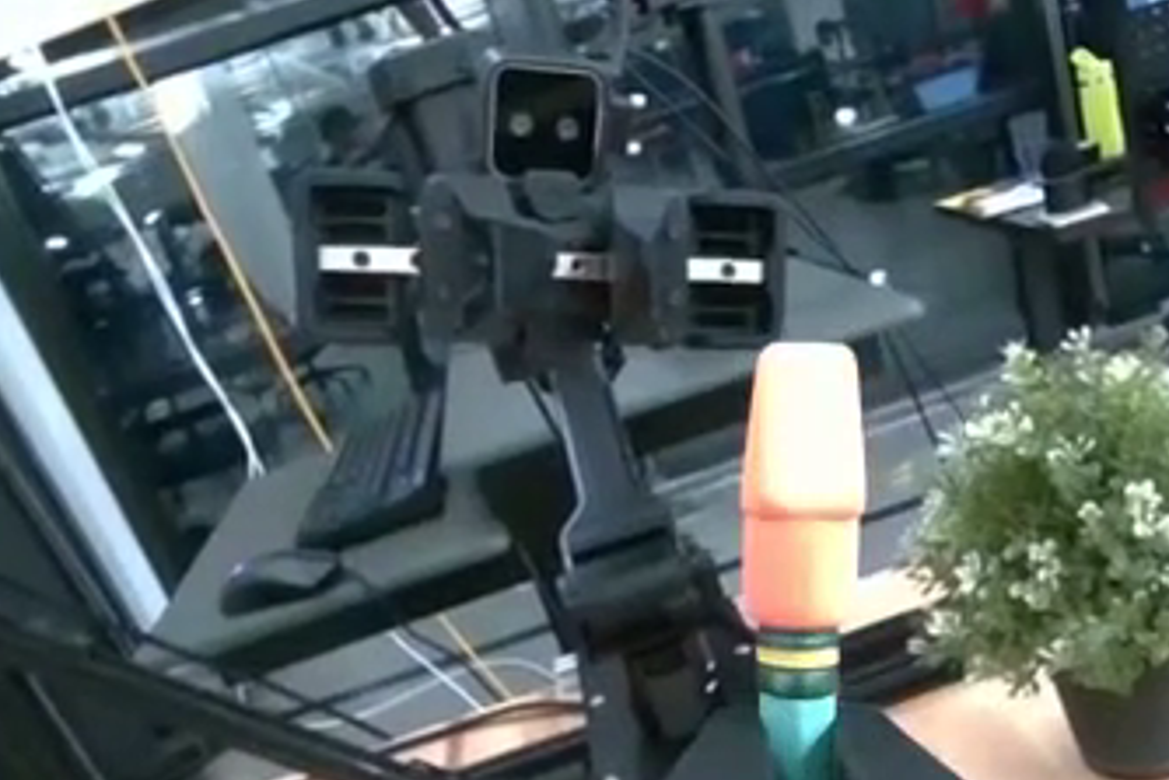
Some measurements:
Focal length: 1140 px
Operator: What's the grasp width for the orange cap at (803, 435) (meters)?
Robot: 0.010 meters
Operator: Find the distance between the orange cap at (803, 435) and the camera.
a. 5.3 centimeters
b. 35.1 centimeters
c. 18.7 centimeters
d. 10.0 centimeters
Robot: d. 10.0 centimeters
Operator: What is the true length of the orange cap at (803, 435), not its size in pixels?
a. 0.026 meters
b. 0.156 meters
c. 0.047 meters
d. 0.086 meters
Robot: a. 0.026 meters
